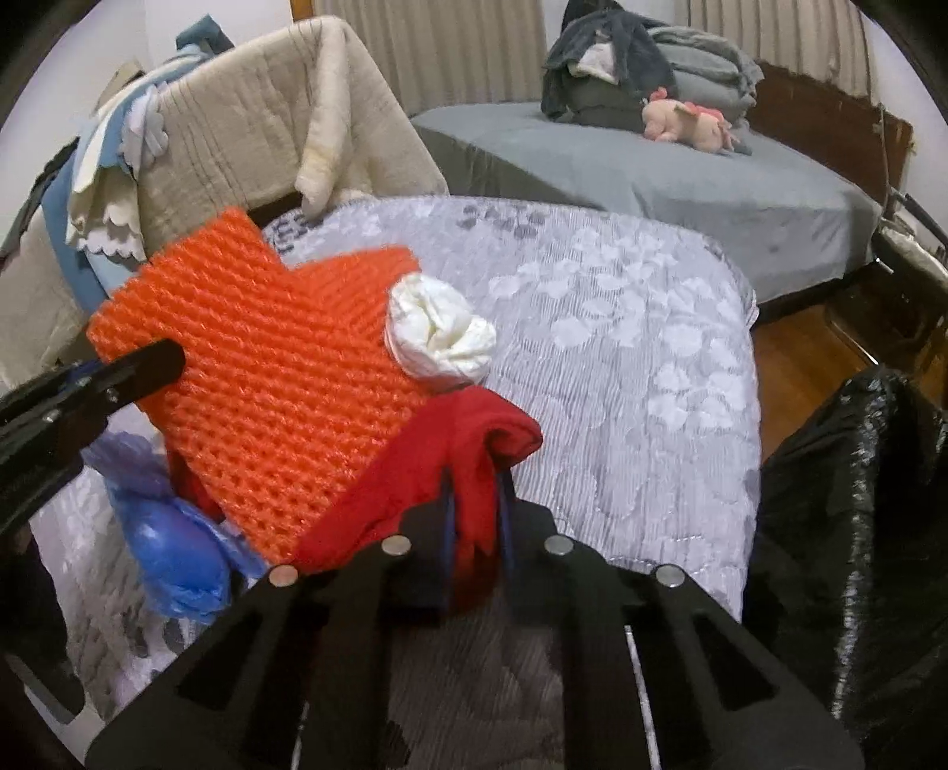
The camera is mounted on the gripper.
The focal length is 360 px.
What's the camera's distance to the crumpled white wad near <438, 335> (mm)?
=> Around 153 mm.
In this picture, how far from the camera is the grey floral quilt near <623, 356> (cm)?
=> The grey floral quilt near <623, 356> sits about 18.3 cm away.
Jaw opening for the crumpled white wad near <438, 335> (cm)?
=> Just about 5.0 cm.
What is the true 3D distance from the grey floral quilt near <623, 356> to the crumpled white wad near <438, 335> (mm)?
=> It's about 99 mm.
